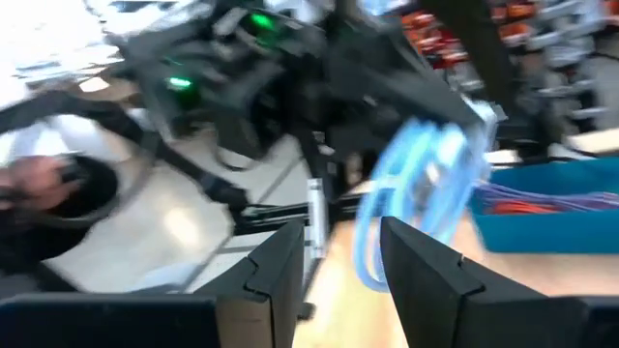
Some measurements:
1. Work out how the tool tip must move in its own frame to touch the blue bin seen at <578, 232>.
Right by 0.306 m, down by 0.136 m and forward by 0.223 m
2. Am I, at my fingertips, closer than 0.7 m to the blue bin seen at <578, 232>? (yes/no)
Yes
